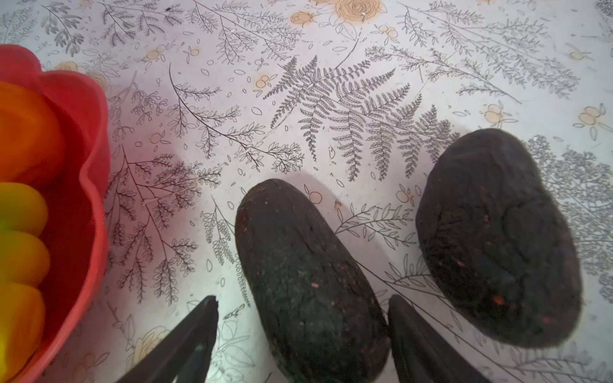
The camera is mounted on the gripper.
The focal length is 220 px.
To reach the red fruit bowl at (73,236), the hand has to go left.
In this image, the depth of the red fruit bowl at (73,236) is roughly 13.8 centimeters.
